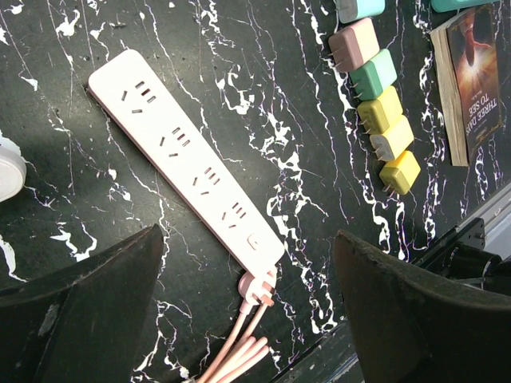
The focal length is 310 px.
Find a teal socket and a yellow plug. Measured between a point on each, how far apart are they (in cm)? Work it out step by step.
Teal socket: at (377, 75), depth ≈ 34.5 cm
Yellow plug: at (400, 173), depth ≈ 39.4 cm
Gap in the image plane ≈ 11.7 cm
Depth gap = 39.4 - 34.5 = 4.9 cm
Distance = √(gap in the image plane² + depth gap²) = √(11.7² + 4.9²) = 12.7 cm
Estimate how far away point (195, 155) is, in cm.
25.7
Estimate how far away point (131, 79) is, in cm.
22.4
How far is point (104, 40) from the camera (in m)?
0.24
